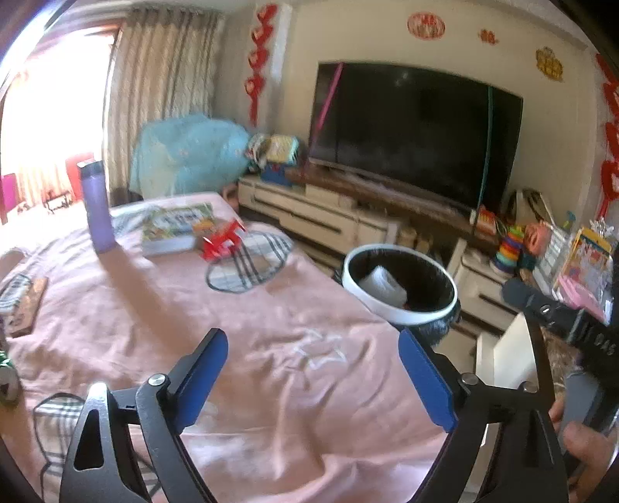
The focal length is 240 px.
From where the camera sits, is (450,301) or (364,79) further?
(364,79)

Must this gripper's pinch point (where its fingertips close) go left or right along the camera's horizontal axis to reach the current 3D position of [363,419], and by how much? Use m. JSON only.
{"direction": "right", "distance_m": 0.047}

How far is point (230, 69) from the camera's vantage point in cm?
159.8

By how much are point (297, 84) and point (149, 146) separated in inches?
46.32

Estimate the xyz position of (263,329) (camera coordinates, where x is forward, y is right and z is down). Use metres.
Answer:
(0.269, -0.054, 0.075)

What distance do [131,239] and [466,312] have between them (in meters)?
1.333

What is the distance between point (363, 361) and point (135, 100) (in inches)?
88.59

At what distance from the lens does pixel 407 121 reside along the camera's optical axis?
98.5 centimetres

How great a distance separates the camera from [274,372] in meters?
0.221

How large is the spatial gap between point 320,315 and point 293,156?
133.3 cm

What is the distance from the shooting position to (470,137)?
825 millimetres

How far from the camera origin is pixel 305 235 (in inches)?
54.07

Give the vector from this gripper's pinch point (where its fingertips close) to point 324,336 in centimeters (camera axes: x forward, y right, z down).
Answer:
(13.6, 1.5, 4.8)

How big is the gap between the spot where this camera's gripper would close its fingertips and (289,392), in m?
0.112

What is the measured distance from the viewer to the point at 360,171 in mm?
1261

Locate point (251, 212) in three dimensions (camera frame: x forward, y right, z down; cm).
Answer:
(160.1, -40.1, -34.4)

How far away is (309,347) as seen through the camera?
0.251 m

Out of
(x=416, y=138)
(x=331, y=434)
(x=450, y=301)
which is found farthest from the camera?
(x=416, y=138)

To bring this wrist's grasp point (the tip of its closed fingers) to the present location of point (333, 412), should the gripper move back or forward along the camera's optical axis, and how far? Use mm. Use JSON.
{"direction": "forward", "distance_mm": 55}

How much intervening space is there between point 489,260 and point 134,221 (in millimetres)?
1347

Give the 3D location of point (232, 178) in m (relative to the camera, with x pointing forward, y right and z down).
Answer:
(1.521, -0.528, -0.565)

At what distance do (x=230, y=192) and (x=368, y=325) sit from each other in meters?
1.530

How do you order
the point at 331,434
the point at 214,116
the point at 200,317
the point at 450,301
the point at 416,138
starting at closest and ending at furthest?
the point at 331,434 < the point at 200,317 < the point at 450,301 < the point at 416,138 < the point at 214,116

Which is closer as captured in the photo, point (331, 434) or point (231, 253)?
point (331, 434)

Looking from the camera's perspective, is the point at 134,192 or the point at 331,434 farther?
the point at 134,192

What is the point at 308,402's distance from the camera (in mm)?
193

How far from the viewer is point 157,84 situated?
1.306 meters
